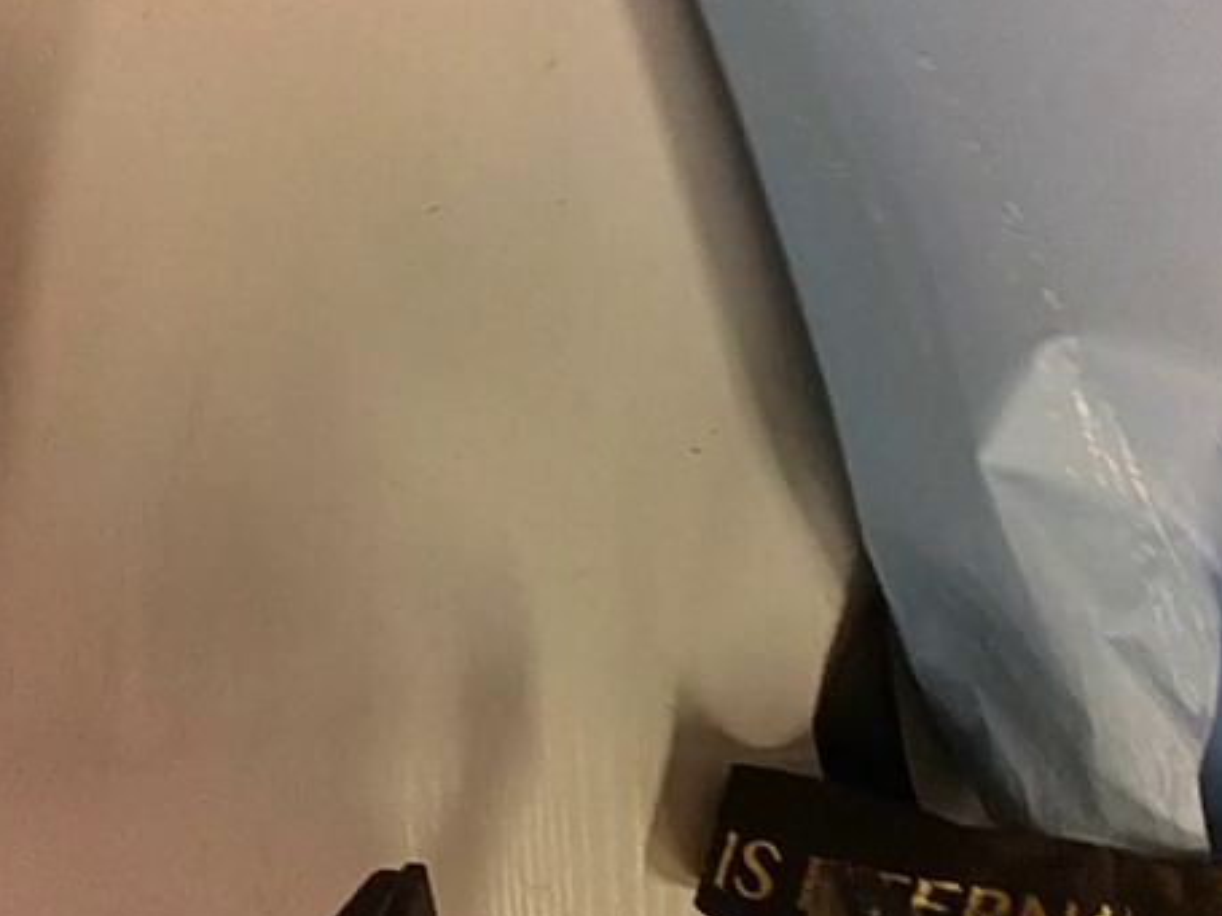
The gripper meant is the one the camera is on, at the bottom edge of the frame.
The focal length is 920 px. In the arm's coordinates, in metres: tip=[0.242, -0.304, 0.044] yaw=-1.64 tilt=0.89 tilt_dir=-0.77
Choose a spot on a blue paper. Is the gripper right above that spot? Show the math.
Blue paper: at (1067, 175)
Where the gripper would land: (455, 830)
Gap right in the image ≈ 0.059 m
Gap up in the image ≈ 0.096 m
Image right, in the arm's axes = (cos(yaw), sin(yaw)) = (cos(-1.64), sin(-1.64)) = (-0.069, -0.998)
Image up, in the arm's axes = (-sin(yaw), cos(yaw)) = (0.998, -0.069)
Move = gap right × image right + gap up × image up = 0.059 × (-0.069, -0.998) + 0.096 × (0.998, -0.069) = (0.092, -0.066) m
Goal = tip + move = (0.242, -0.304) + (0.092, -0.066) = (0.334, -0.370) m
Distance to move = √(0.092² + (-0.066)²) = 0.113 m
Lined up (within 0.02 m)? 0.113 ≥ 0.02, so no
